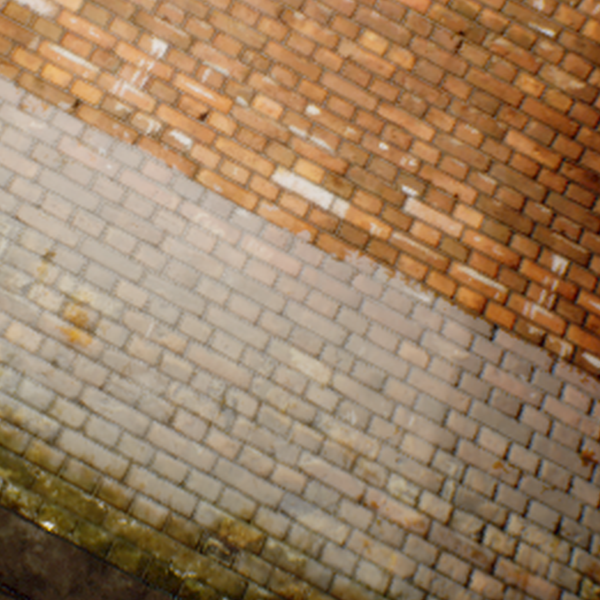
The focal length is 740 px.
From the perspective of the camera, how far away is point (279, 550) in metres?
3.17

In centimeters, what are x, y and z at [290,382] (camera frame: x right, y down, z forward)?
(-6, 34, 331)

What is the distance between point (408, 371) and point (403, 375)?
0.10 feet

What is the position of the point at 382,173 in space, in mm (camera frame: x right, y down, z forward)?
(376, -623, 3615)

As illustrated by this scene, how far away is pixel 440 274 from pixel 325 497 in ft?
3.77

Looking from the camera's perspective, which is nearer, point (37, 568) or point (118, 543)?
point (37, 568)

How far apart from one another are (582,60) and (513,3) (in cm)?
45

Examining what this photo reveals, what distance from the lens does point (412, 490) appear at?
3.42 metres

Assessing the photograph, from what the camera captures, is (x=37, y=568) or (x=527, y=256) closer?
(x=37, y=568)

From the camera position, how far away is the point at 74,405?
9.77 feet

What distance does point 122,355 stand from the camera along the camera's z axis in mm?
3078

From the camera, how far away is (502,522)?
3.53 meters

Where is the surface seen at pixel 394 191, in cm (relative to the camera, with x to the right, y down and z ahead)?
(43, -53, 362)

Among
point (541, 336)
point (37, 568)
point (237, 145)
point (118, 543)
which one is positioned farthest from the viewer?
point (541, 336)

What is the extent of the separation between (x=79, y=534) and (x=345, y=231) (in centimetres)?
175

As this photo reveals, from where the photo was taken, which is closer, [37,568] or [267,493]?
[37,568]

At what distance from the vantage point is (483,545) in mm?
3481

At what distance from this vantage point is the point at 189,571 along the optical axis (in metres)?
3.03

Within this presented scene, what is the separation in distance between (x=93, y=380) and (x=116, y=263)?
51 cm

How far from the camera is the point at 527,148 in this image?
12.6ft

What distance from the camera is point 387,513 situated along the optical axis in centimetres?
336

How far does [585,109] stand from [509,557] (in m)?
2.13

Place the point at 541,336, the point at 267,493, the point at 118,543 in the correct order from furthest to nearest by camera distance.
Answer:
the point at 541,336 > the point at 267,493 > the point at 118,543
